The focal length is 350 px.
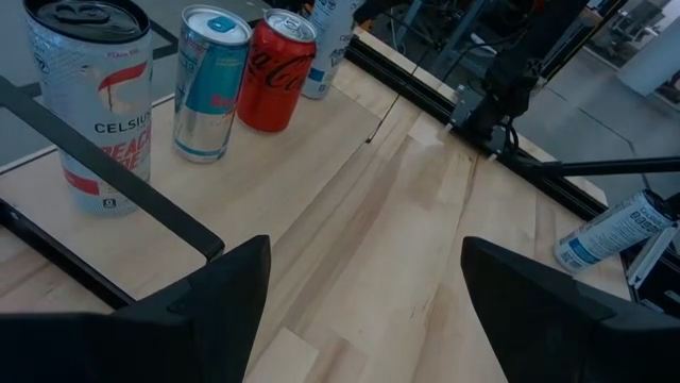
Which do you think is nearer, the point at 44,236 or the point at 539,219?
the point at 44,236

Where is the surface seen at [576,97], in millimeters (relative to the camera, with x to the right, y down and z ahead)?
(2829, -1179, 4118)

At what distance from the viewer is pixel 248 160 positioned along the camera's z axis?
1.226ft

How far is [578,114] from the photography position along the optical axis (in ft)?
12.286

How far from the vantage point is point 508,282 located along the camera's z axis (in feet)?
0.272

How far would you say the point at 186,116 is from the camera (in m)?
0.302

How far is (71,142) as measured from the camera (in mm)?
154

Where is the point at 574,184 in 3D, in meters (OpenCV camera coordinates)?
(0.498, -0.022, 0.732)

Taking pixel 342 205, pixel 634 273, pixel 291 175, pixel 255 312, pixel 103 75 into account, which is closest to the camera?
pixel 255 312

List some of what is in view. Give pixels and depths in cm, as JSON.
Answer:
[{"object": "blue-silver can", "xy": [213, 79], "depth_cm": 27.2}]

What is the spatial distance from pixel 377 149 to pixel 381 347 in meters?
0.315

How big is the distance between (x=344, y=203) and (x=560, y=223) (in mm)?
461

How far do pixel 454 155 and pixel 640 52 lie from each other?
17.760ft

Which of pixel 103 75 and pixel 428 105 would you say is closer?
pixel 103 75

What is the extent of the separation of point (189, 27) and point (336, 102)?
0.282 m

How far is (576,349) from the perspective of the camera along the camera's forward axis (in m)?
0.063

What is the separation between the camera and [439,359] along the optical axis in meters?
0.368

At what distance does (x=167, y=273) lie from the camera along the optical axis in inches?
10.53
